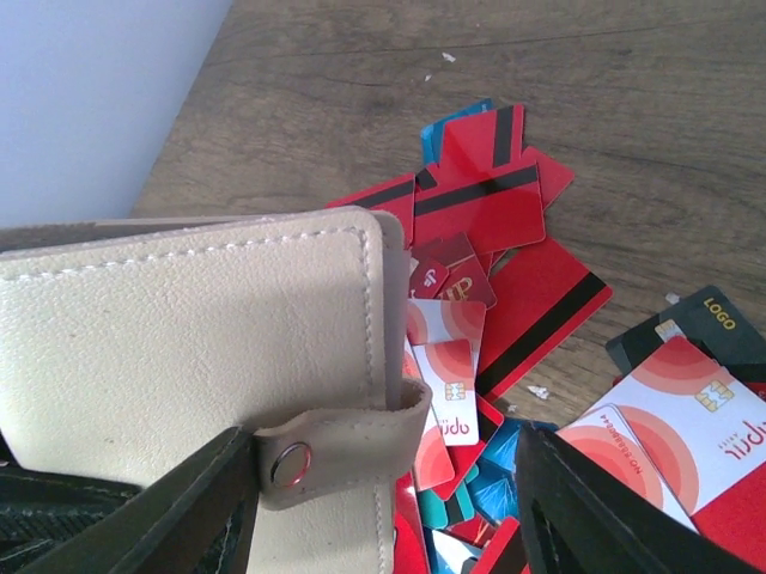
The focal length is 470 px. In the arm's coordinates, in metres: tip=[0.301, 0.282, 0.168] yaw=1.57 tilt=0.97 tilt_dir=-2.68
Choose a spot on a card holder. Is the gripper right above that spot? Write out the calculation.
Card holder: at (163, 337)
Going straight down, the gripper lands at: (388, 455)
Gap right in the image ~ -0.020 m
Gap up in the image ~ 0.017 m
Image right, in the arm's axes = (cos(yaw), sin(yaw)) = (cos(1.57), sin(1.57)) = (0.001, 1.000)
Image up, in the arm's axes = (-sin(yaw), cos(yaw)) = (-1.000, 0.001)
Move = gap right * image right + gap up * image up = -0.020 * (0.001, 1.000) + 0.017 * (-1.000, 0.001) = (-0.017, -0.020) m
New position = tip + move = (0.301, 0.282) + (-0.017, -0.020) = (0.284, 0.262) m
Distance to move = sqrt((-0.017)**2 + (-0.020)**2) = 0.026 m
Lined up (within 0.02 m)? 0.026 >= 0.02, so no
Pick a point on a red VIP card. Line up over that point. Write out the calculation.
Red VIP card: at (548, 293)
Going straight down, the gripper lands at: (388, 455)
Gap right in the image ~ 0.001 m
Gap up in the image ~ 0.087 m
Image right, in the arm's axes = (cos(yaw), sin(yaw)) = (cos(1.57), sin(1.57)) = (0.001, 1.000)
Image up, in the arm's axes = (-sin(yaw), cos(yaw)) = (-1.000, 0.001)
Move = gap right * image right + gap up * image up = 0.001 * (0.001, 1.000) + 0.087 * (-1.000, 0.001) = (-0.087, 0.001) m
New position = tip + move = (0.301, 0.282) + (-0.087, 0.001) = (0.214, 0.283) m
Distance to move = sqrt((-0.087)**2 + 0.001**2) = 0.087 m
Lined up already (within 0.02 m)? 0.087 >= 0.02, so no
